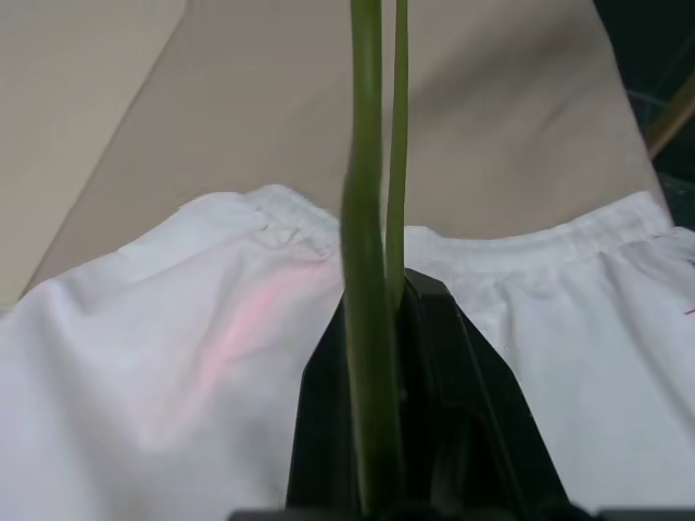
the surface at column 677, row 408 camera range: 0.192 m
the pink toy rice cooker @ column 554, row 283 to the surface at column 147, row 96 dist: no pink toy rice cooker visible
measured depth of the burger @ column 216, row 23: not found
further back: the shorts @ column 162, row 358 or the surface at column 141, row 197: the surface at column 141, row 197
